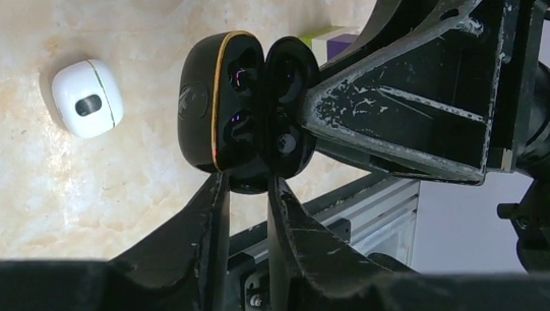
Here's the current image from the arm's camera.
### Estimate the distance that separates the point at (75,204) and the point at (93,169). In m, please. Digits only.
0.030

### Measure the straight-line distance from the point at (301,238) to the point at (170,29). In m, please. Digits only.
0.302

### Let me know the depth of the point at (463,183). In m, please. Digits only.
0.196

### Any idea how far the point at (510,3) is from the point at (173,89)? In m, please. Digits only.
0.262

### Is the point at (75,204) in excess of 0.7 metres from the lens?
No

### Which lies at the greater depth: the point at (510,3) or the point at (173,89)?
point at (173,89)

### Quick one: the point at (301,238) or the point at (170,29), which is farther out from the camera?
point at (170,29)

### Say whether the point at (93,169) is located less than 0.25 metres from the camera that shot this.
No

